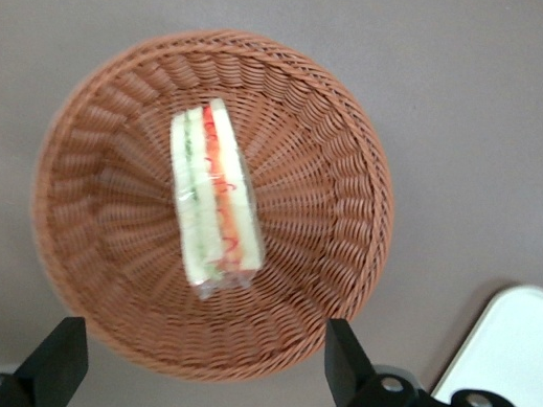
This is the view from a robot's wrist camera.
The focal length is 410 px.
Find: distance between gripper tips and the reddish-brown wicker basket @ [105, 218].
23.8 cm
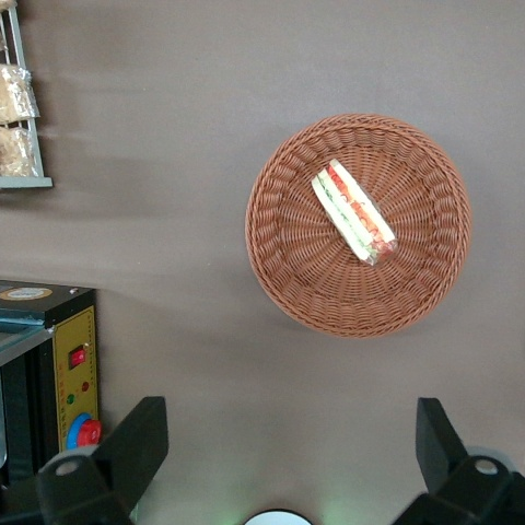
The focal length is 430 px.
Find: distance between gripper tips and the reddish-brown wicker basket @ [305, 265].
44.9 cm
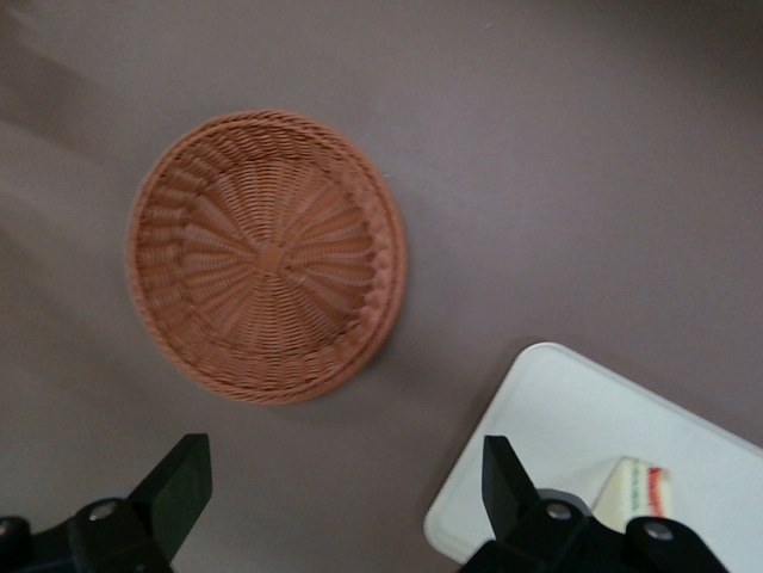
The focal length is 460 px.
Find: distance between gripper tips and the reddish-brown wicker basket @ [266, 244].
37.3 cm
